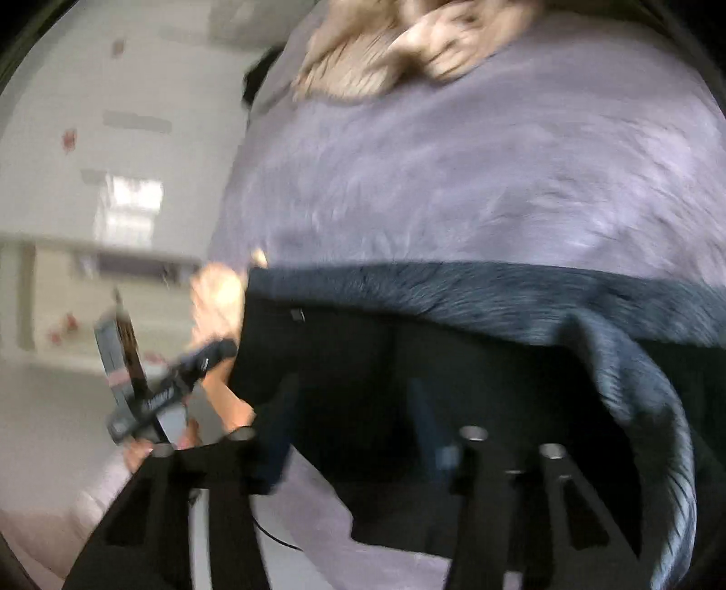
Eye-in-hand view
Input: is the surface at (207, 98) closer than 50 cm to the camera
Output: No.
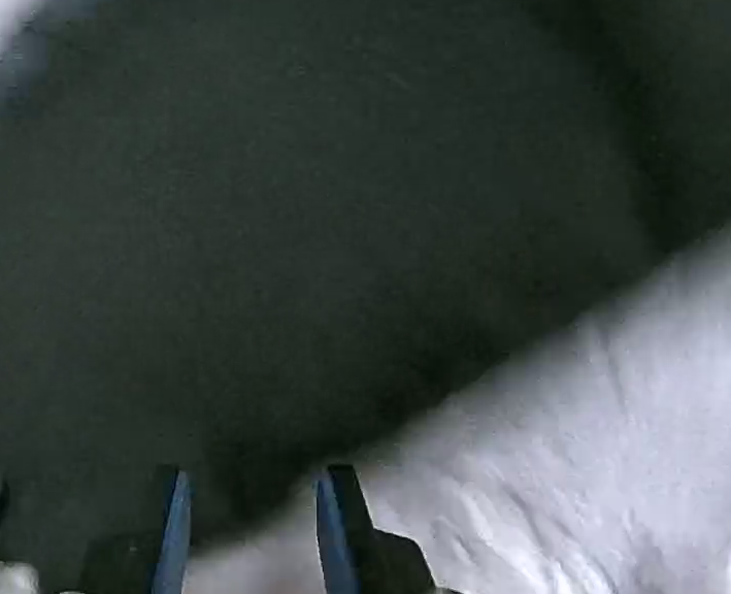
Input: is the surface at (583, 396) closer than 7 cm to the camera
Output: No.
